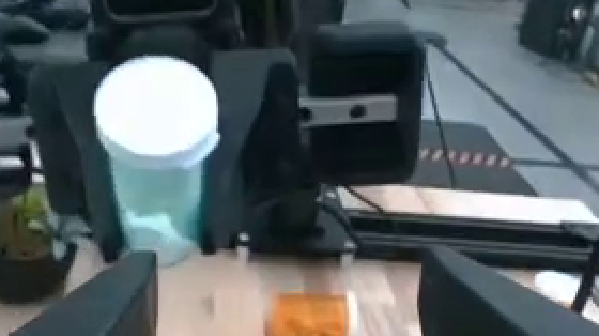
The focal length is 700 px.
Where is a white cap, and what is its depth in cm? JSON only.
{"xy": [157, 112], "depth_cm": 15.1}
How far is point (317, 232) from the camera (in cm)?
71.8
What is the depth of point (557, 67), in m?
4.601
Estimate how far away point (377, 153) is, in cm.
27.2
